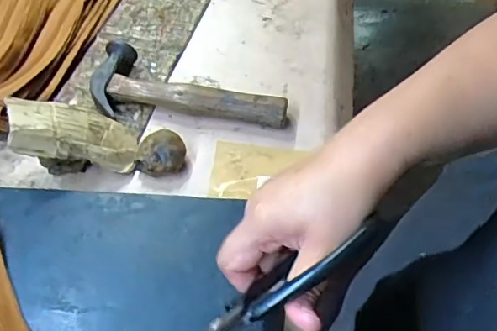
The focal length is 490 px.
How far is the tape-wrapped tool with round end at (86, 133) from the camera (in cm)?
44.4
